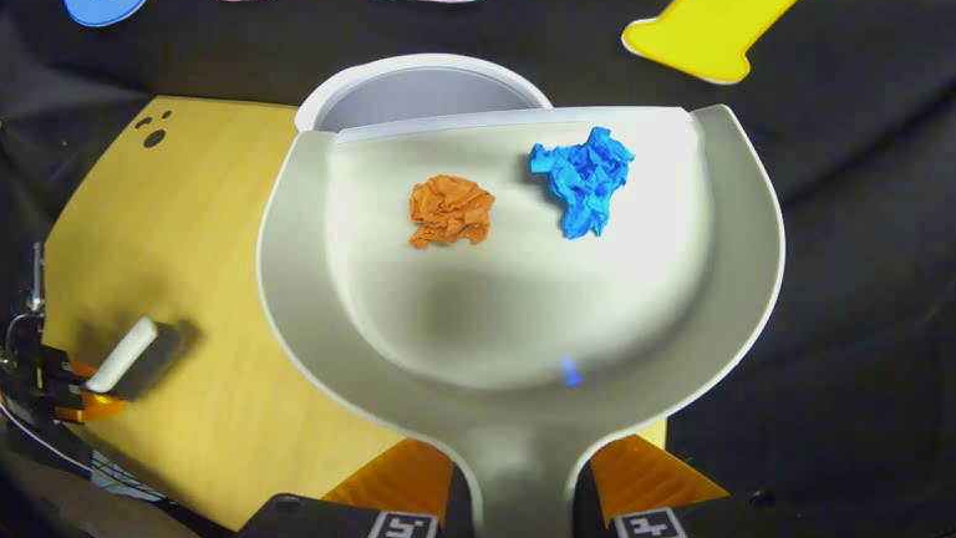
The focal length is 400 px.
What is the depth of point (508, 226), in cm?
17.7
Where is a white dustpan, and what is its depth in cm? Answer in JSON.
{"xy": [517, 319], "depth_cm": 16.3}
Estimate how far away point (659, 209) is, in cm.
17.2
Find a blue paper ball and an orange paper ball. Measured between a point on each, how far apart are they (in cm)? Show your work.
Blue paper ball: pixel (581, 179), depth ≈ 16.9 cm
Orange paper ball: pixel (451, 211), depth ≈ 17.5 cm
Difference across the image ≈ 5.9 cm
Depth difference = 17.5 - 16.9 = 0.6 cm
Straight-line distance = √(difference across the image² + depth difference²) = √(5.9² + 0.6²) = 5.9 cm
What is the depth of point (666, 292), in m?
0.160
